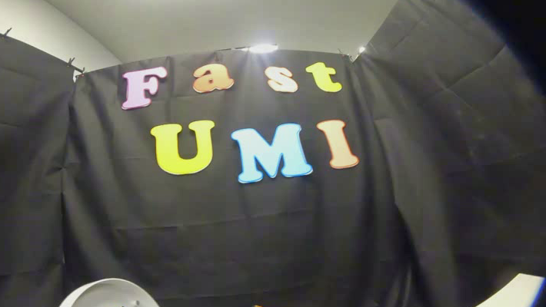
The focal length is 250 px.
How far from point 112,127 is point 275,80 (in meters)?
0.46

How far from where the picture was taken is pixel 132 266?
17.11 inches

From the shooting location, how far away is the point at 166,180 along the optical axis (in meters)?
0.53

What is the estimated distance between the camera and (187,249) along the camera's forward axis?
0.48 m

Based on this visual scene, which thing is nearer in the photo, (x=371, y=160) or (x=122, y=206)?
(x=122, y=206)

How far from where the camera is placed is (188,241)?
0.49m

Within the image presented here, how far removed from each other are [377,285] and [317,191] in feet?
1.18

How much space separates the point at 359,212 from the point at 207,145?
1.404 ft

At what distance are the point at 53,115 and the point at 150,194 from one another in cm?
41.1

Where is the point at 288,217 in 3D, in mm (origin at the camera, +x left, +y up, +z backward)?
(-40, -165, -554)

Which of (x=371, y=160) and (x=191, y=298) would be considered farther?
(x=371, y=160)

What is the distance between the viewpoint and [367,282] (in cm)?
55.2

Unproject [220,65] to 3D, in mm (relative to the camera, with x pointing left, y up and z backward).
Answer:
(131, 298, -671)

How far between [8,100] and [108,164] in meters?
0.35

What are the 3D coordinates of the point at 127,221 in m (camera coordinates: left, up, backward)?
(0.325, -0.171, -0.468)

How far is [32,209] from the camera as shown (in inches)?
13.87

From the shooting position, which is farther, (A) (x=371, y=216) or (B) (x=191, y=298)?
(A) (x=371, y=216)

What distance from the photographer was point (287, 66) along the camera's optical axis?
0.70 metres

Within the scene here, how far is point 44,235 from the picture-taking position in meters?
0.36

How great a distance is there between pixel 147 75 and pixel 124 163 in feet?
1.03

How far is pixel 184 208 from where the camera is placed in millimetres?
512
